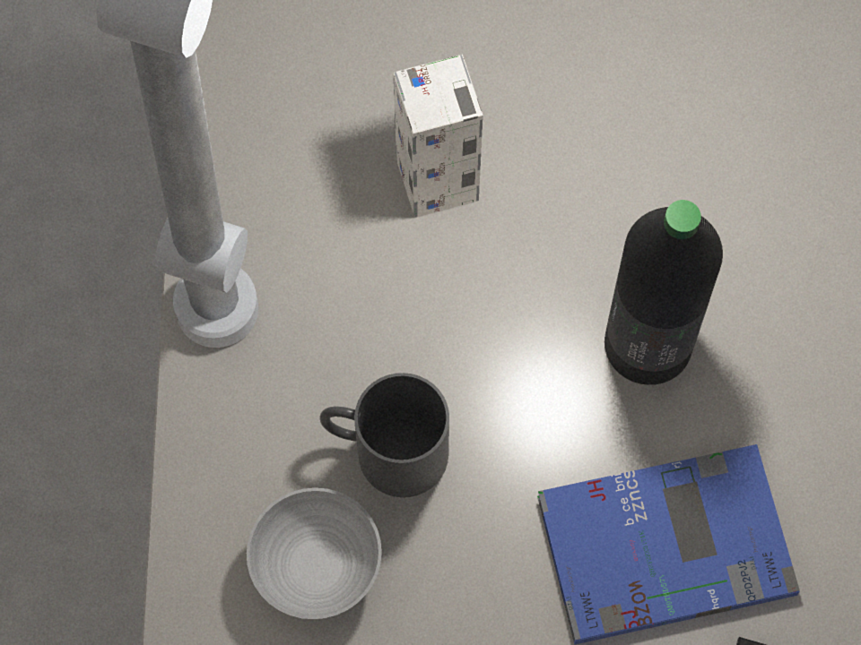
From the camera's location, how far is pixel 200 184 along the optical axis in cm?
177.4

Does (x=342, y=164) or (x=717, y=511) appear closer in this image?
(x=717, y=511)

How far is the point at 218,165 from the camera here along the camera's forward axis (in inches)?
84.07

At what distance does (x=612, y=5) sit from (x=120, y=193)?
3.794 feet

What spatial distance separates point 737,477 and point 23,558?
1294 millimetres

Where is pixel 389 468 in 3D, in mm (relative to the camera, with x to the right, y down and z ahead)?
(-38, 136, 1924)

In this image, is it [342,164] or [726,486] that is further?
[342,164]

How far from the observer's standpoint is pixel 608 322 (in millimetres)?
2012

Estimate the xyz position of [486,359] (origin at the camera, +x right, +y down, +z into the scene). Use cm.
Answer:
(5.6, 3.7, 205.8)

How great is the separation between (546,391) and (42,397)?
1191 mm

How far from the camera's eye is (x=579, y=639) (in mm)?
1940

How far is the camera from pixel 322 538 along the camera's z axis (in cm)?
198.8

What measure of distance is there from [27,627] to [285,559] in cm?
103.3

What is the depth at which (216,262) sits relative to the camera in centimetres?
190.0

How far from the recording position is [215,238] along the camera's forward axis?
187.7 cm

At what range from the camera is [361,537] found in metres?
1.971
